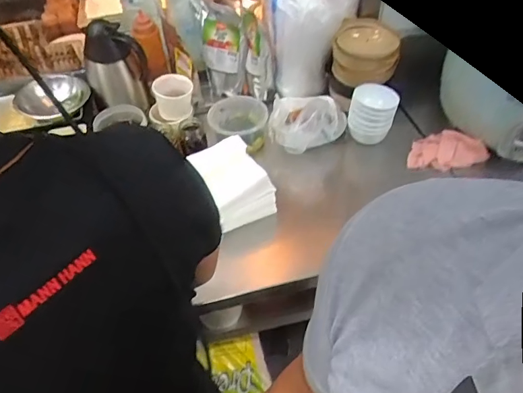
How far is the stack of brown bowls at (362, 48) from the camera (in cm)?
109.0
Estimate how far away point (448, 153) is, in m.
1.042
